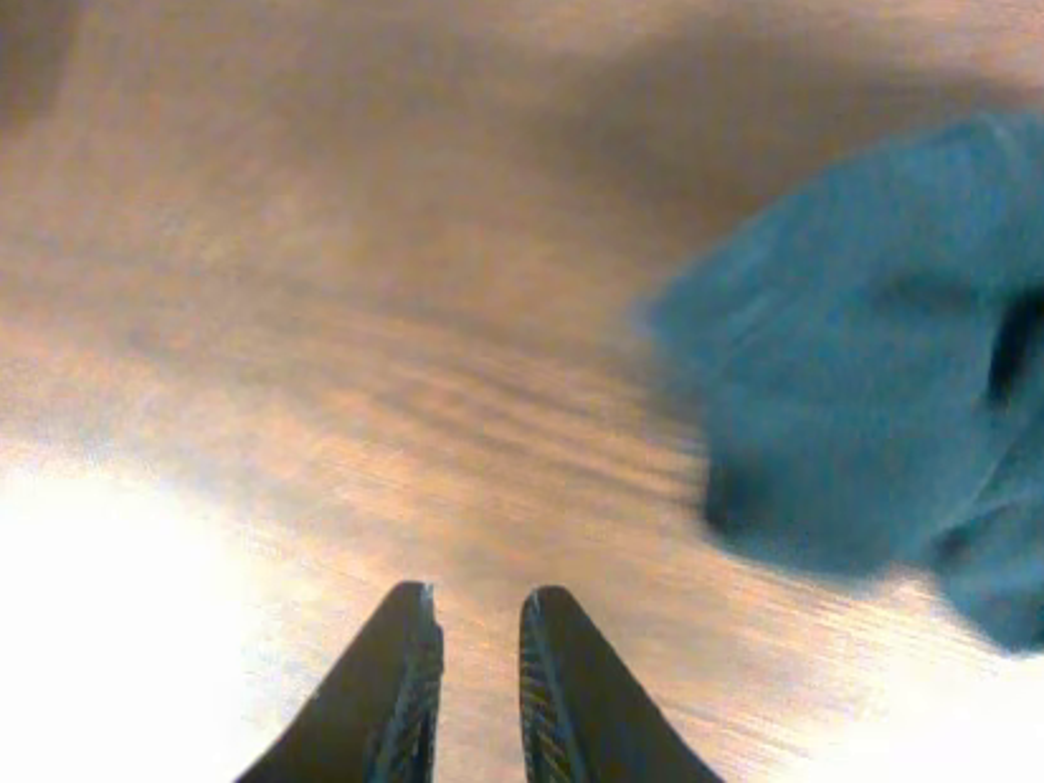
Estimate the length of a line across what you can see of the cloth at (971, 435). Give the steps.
True size ≈ 17.3 cm
Opposite edges: (971, 120), (971, 619)
Size in pixels = 619 − 120 = 499 px
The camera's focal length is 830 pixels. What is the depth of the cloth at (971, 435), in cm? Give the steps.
Depth = focal length × true size ÷ size in pixels = 830 × 17.3 ÷ 499 = 28.8 cm
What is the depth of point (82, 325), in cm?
39.3
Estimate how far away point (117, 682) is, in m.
0.357
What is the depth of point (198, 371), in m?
0.372
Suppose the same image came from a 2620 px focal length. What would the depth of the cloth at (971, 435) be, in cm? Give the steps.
Depth = focal length × true size ÷ size in pixels = 2620 × 17.3 ÷ 499 = 90.8 cm
